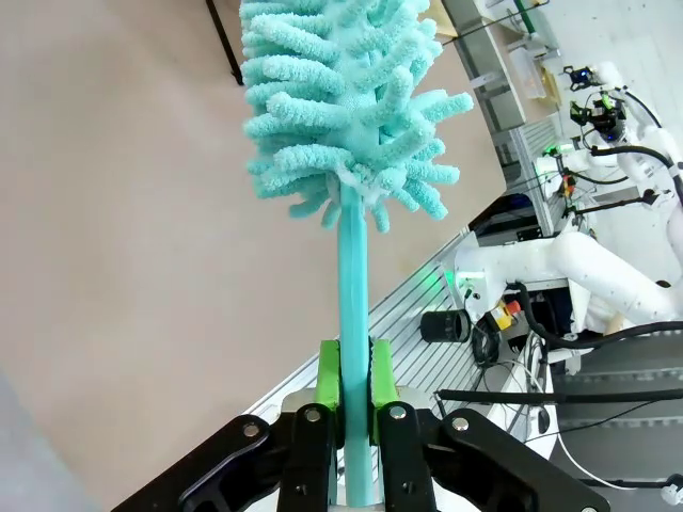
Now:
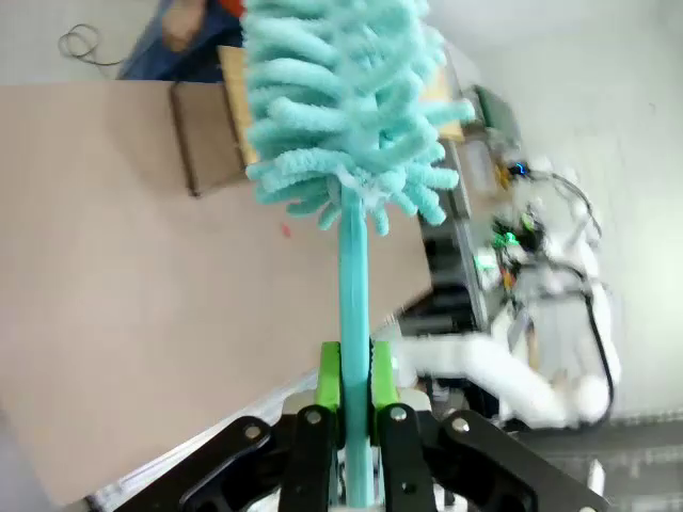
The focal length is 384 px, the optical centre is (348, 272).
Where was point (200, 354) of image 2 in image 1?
[275, 271]
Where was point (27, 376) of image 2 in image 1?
[44, 329]
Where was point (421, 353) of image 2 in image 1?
[508, 261]
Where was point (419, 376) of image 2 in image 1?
[510, 285]
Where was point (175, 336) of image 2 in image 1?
[241, 250]
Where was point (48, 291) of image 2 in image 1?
[64, 212]
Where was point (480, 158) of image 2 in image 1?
[526, 65]
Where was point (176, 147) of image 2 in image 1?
[213, 32]
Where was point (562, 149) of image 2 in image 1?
[601, 55]
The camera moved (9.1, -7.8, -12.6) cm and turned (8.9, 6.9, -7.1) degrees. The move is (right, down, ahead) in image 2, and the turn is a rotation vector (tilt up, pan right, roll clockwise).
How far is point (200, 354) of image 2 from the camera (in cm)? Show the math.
Match in image 1: (275, 271)
Lens distortion: too large to triangulate
Depth by eye ≈ 60.2 cm
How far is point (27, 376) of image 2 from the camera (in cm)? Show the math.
Match in image 1: (44, 329)
Lens distortion: too large to triangulate
Depth by eye ≈ 36.8 cm
